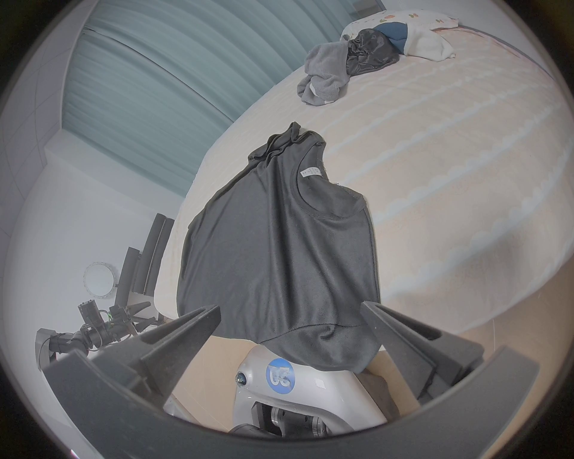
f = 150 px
Would you say pixel (225, 112) lies more than 3000 mm from where the camera is? Answer yes or no.
Answer: no
Would you say pixel (269, 106) lies more than 410 mm from where the camera is? Answer yes or no.
Answer: yes
Would you say pixel (160, 303) lies more than 420 mm from where the camera is? Answer yes or no.
Answer: yes
Would you say pixel (310, 217) lies more than 120 mm from where the camera is? Answer yes or no.
Answer: yes
Would you say pixel (158, 163) lies more than 900 mm from where the camera is? Answer yes or no.
Answer: yes
Would you say pixel (311, 113) lies more than 200 mm from where the camera is? Answer yes or no.
Answer: yes
Looking at this photo, what's the depth of pixel (262, 187)?
Answer: 329 mm
Measure pixel (158, 163) to pixel (269, 106), straight line.
Answer: 2028 mm
